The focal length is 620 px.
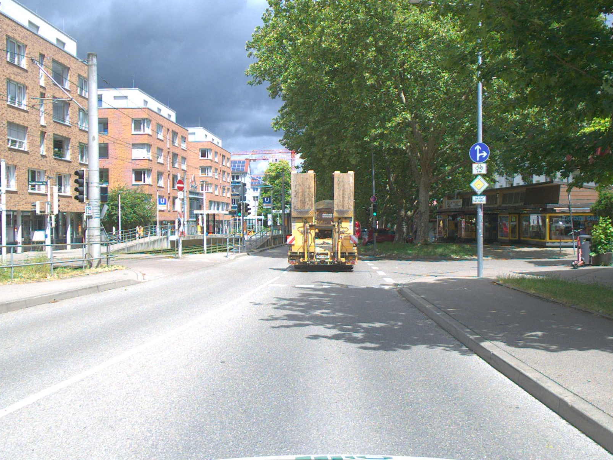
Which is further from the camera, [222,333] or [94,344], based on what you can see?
[222,333]

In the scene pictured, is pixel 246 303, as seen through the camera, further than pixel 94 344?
Yes

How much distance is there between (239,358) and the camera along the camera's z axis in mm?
7347

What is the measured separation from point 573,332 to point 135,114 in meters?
68.4

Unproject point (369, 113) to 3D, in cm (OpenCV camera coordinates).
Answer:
(322, -567, 3143)

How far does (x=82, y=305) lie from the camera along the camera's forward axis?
12.1 metres

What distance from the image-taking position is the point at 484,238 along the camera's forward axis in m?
50.9

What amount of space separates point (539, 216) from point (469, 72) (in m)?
32.7

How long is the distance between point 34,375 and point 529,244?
39485mm

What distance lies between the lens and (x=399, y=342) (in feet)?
28.1

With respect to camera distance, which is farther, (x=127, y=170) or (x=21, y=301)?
(x=127, y=170)

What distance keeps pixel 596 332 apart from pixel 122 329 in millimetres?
6852

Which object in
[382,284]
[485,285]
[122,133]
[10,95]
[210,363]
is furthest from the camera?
[122,133]

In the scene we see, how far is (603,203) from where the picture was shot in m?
22.2

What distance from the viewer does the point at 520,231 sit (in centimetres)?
4318

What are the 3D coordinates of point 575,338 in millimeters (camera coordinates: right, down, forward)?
(3420, 1316, 7838)

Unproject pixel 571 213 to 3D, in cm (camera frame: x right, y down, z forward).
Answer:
(1623, -96, 3772)

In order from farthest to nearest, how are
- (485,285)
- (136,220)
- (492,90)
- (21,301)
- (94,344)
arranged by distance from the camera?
(136,220)
(485,285)
(21,301)
(492,90)
(94,344)

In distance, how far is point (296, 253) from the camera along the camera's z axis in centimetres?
2227

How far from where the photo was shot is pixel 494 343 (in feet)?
25.5

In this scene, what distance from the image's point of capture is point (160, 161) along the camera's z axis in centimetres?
7649

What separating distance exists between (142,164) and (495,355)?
223 feet

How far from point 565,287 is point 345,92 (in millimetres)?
19717
